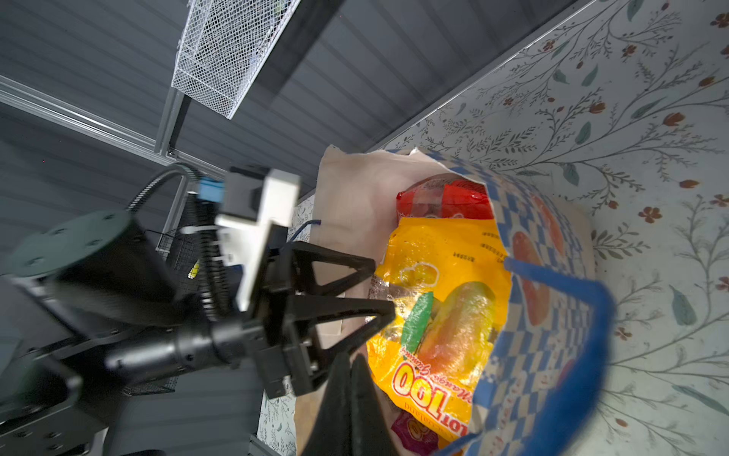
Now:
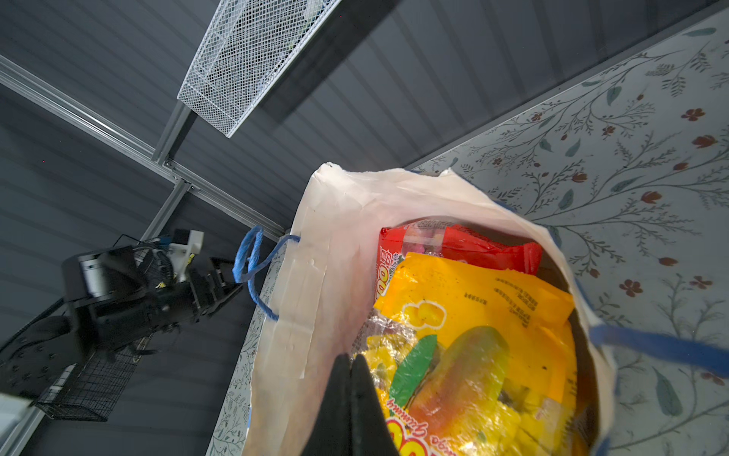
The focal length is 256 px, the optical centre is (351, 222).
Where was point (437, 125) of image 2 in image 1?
[440, 70]
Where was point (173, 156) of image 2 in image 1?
[175, 145]
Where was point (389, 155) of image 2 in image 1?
[391, 108]
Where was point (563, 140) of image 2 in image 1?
[578, 68]
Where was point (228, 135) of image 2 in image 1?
[228, 116]
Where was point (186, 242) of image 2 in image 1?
moved
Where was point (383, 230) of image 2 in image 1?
[398, 195]
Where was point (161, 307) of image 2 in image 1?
moved
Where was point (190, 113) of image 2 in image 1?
[184, 98]
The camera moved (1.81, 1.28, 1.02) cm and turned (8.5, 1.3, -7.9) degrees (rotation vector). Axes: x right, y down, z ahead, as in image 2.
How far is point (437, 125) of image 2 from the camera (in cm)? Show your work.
In image 1: (440, 70)
Lens distortion: small, but non-square pixels can throw off triangulation
Estimated depth ~ 57.3 cm
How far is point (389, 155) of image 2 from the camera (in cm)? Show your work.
In image 1: (391, 108)
Lens distortion: small
Without the rotation = (391, 108) rotated by (-8.5, -1.3, 7.9) degrees = (395, 157)
Shift in x = 395 - 389 = 6 px, too small to triangulate
Estimated depth ~ 66.4 cm
